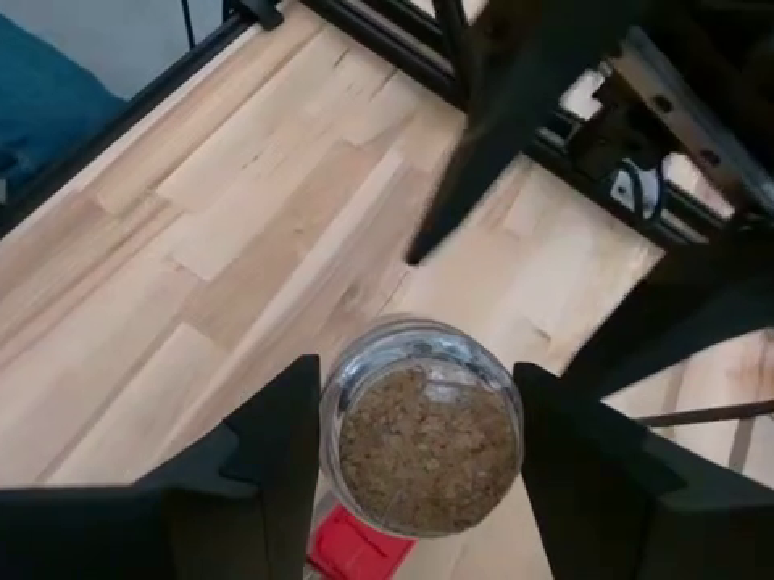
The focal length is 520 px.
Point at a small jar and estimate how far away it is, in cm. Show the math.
Pixel: (423, 453)
Edge pixels: (421, 319), (421, 537)
Span in the image = 537 - 319 = 218 px
Actual span: about 3.8 cm
Distance from the camera = focal length * actual span / span in the image = 520 * 3.8 / 218 = 9.1 cm
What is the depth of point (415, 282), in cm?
45.7
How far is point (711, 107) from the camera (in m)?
0.136
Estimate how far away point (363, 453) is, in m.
0.085
